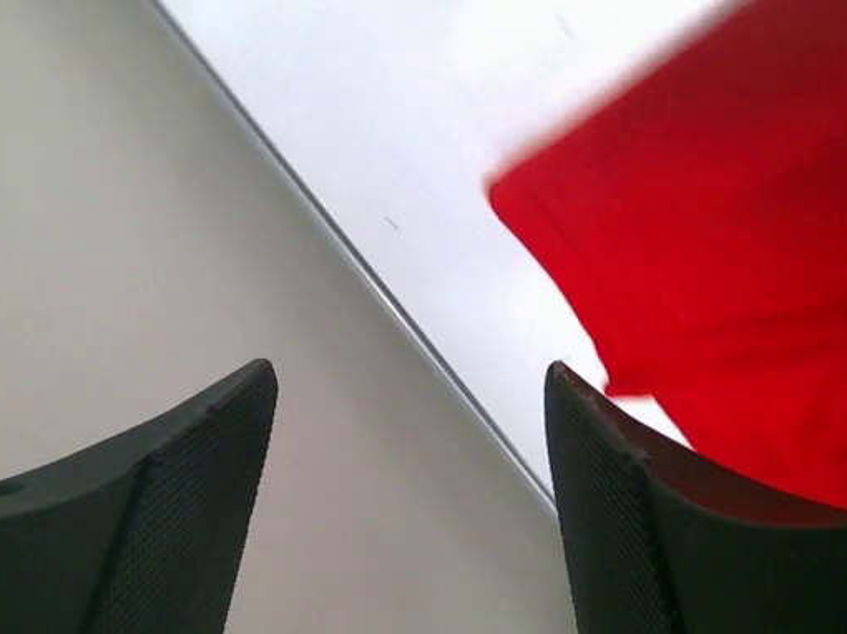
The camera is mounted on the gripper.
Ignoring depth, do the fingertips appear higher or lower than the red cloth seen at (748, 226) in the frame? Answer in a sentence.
The fingertips are lower in the frame.
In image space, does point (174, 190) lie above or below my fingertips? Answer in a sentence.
In the picture, point (174, 190) is above the fingertips.
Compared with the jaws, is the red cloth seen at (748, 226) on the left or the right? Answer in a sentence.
Pretty sure it's right.
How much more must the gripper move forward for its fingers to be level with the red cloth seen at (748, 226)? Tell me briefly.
The red cloth seen at (748, 226): 5 cm.
